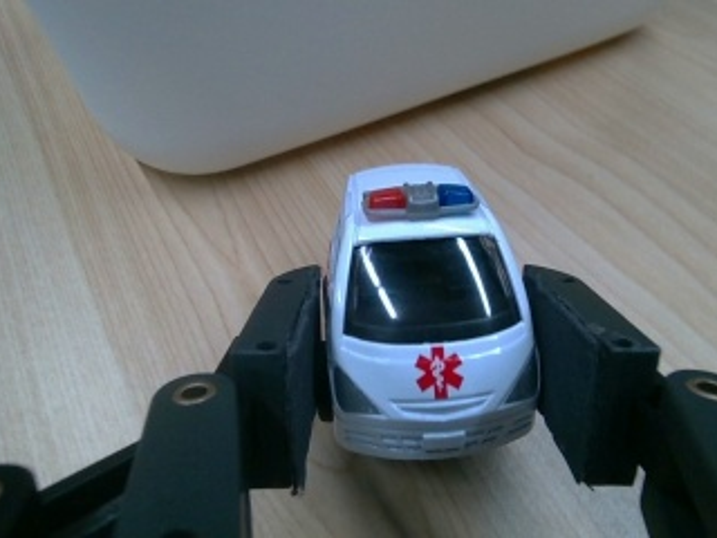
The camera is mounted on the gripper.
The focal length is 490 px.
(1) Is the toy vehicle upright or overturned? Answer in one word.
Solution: Upright
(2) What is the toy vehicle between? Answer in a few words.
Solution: Two black gripper jaws
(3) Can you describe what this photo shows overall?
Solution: A white toy ambulance with a red and blue light bar and a red medical symbol on its hood is in the middle of the view, with a black gripper jaw on either side. The surface below has a light wood grain. Part of a large, smooth, pale object with a rounded corner is visible behind the toy.
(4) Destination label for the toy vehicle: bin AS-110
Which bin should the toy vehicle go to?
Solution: The toy vehicle should go to bin AS-110.
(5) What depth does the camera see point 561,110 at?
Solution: 18.6 centimetres.
